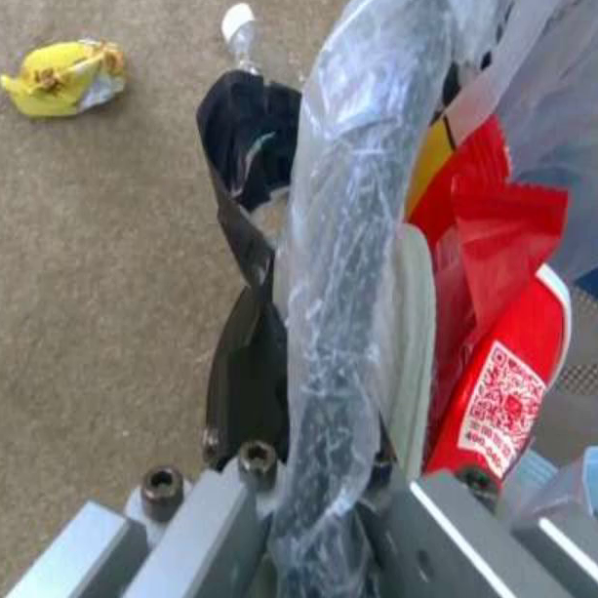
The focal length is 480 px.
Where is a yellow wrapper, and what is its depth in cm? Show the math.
Pixel: (65, 78)
Edges: (10, 97), (125, 59)
Size in the image = sqrt((125 - 10)^2 + (97 - 59)^2) = 121 px
Physical size ≈ 9.6 cm
Depth = focal length * physical size / size in the image = 480 * 9.6 / 121 = 38.1 cm
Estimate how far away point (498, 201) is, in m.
0.145
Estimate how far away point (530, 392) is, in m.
0.160
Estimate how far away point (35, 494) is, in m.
0.320
